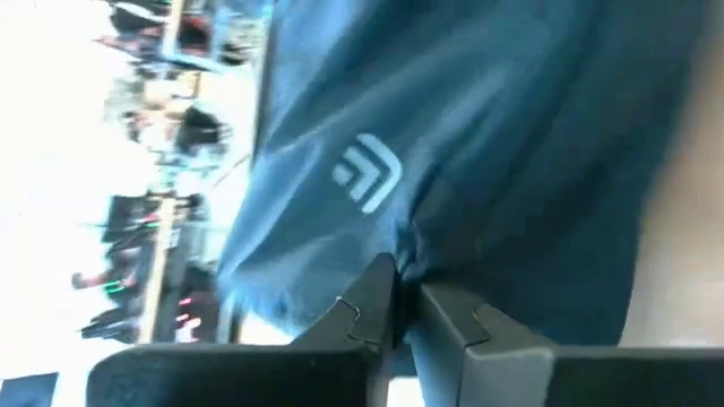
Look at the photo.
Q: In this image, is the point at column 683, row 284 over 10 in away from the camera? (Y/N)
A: N
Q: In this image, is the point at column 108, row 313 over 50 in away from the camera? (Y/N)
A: Y
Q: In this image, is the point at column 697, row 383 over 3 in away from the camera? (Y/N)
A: N
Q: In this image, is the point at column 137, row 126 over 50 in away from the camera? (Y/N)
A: Y
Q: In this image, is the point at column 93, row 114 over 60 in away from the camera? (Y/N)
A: Y
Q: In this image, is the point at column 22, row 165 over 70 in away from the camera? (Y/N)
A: Y
